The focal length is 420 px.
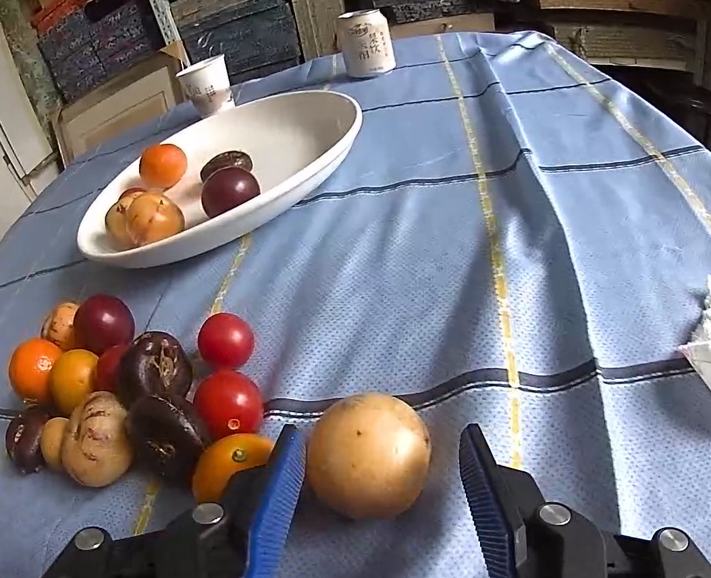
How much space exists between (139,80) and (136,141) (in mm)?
865

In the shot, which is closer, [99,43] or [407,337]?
[407,337]

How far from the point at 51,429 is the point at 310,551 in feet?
0.490

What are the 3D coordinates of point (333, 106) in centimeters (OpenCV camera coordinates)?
(-2.1, -16.2, 34.4)

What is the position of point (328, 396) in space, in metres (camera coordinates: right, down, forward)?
(-0.012, 0.044, 0.170)

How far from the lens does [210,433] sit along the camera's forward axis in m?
0.144

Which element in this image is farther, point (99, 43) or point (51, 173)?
point (51, 173)

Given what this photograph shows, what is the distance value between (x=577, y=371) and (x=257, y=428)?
129 mm

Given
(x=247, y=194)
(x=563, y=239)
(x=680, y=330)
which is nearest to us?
(x=680, y=330)

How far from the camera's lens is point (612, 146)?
25.6 centimetres

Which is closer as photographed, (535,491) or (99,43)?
(535,491)

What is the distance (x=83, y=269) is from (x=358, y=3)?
1.326 meters

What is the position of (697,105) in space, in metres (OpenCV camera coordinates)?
(1.094, -0.648, 0.922)

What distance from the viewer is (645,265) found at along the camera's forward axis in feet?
0.571

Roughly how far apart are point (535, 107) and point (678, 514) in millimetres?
340

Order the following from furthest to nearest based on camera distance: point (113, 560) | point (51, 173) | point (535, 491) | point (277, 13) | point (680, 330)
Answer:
1. point (51, 173)
2. point (277, 13)
3. point (680, 330)
4. point (535, 491)
5. point (113, 560)

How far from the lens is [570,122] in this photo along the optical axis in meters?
0.294

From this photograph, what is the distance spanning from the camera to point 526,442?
0.131 m

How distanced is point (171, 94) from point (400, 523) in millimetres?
1476

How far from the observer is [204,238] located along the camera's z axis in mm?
233

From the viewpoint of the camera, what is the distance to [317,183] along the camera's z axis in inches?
10.36

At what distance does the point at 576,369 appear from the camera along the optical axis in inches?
5.62

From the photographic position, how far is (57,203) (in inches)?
19.74
